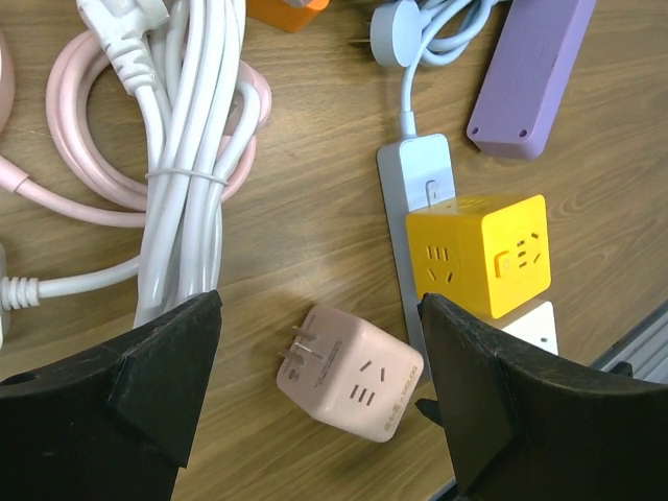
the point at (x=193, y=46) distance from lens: 15.6 centimetres
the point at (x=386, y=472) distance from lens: 30.8 centimetres
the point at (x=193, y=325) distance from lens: 12.1 centimetres
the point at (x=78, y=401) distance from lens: 6.8 centimetres
